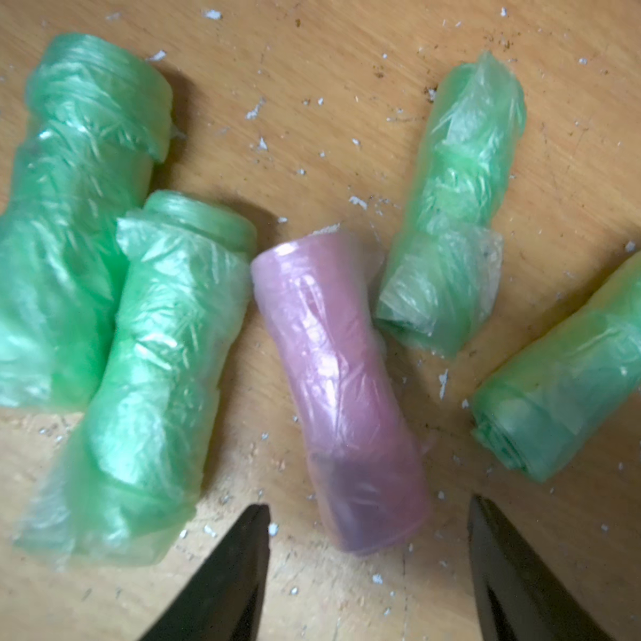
**Which one's closer to my fingers, the pink roll at (366, 473) or the green plastic roll at (544, 401)?**
The pink roll

